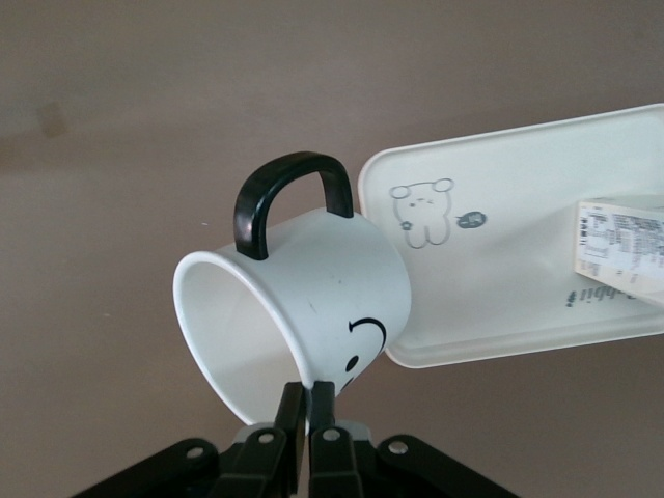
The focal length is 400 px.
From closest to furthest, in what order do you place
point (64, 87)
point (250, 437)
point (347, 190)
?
point (250, 437) < point (347, 190) < point (64, 87)

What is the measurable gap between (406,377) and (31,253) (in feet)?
1.34

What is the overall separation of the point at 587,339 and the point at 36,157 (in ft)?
1.88

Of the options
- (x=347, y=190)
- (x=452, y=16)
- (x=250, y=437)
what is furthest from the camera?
(x=452, y=16)

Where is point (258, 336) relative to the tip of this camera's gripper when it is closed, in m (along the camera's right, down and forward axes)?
(-0.030, -0.019, 0.046)

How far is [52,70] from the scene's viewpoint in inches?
14.68

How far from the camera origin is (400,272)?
17.7 cm

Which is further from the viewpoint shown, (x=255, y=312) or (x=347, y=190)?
(x=255, y=312)

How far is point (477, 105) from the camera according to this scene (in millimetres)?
366

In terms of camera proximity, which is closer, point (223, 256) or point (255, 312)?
point (223, 256)

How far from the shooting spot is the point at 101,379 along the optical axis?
43.3 cm

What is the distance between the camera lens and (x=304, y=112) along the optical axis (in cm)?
37.3

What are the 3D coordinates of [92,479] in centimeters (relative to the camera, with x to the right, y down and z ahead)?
(-27.9, 26.0, 45.7)

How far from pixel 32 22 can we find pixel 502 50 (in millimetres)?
427

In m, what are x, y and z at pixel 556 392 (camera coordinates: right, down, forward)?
(0.232, 0.146, 0.417)

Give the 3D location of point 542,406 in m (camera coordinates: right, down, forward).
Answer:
(0.218, 0.161, 0.421)

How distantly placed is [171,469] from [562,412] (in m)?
0.44

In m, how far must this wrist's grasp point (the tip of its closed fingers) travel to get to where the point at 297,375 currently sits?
0.05

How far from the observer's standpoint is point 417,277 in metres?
0.40

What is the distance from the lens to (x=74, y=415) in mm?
442

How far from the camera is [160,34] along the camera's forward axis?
36.4 cm

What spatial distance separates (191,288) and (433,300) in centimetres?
27.8

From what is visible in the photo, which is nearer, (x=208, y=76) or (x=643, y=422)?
(x=208, y=76)

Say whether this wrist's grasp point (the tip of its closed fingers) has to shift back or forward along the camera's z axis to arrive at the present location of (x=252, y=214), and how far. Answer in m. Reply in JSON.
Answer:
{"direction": "back", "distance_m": 0.025}

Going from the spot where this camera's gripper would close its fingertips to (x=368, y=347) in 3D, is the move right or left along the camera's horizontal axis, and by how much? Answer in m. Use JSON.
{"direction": "right", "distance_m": 0.024}

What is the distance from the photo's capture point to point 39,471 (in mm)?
457

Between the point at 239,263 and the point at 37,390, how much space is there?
44.0 cm
